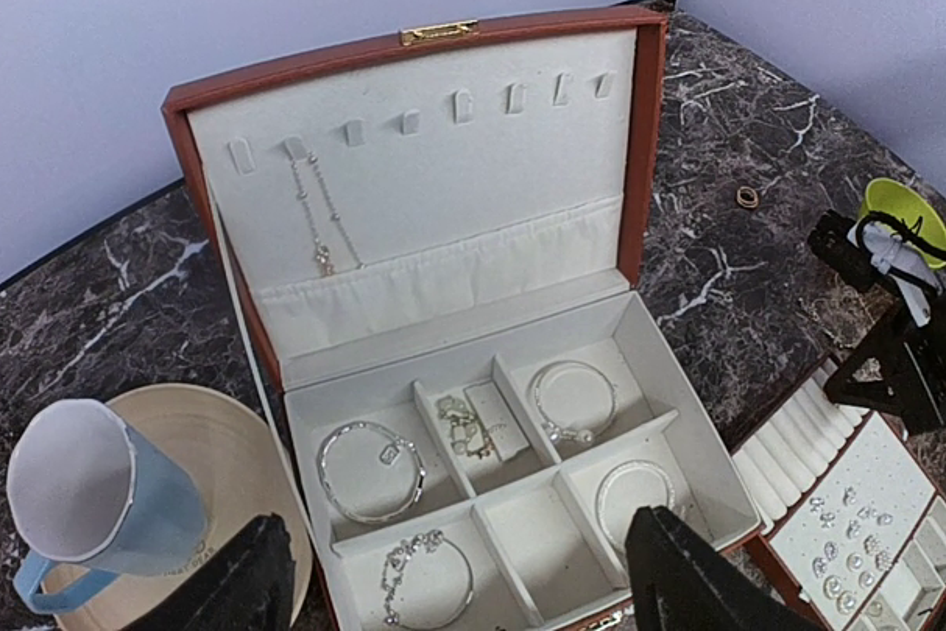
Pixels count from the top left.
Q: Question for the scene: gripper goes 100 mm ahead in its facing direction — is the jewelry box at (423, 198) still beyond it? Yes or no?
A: yes
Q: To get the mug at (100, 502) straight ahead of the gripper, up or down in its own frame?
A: down
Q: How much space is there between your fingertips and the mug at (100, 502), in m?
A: 0.273 m
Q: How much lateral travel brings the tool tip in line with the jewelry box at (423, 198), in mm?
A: 17 mm to the left
